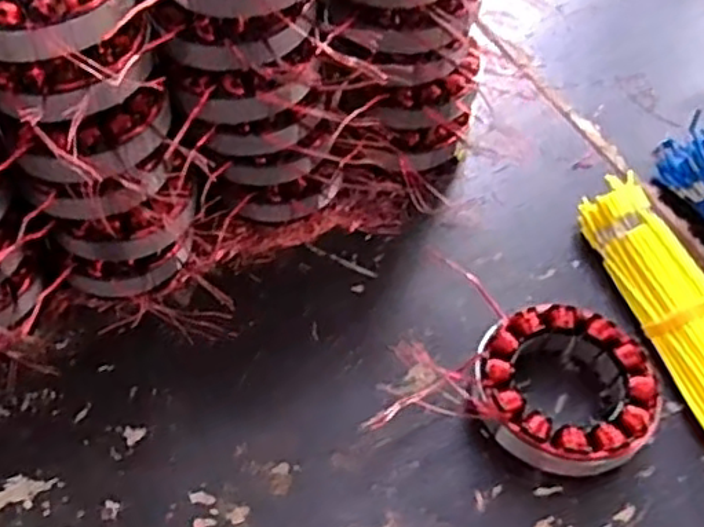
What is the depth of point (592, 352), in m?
0.39
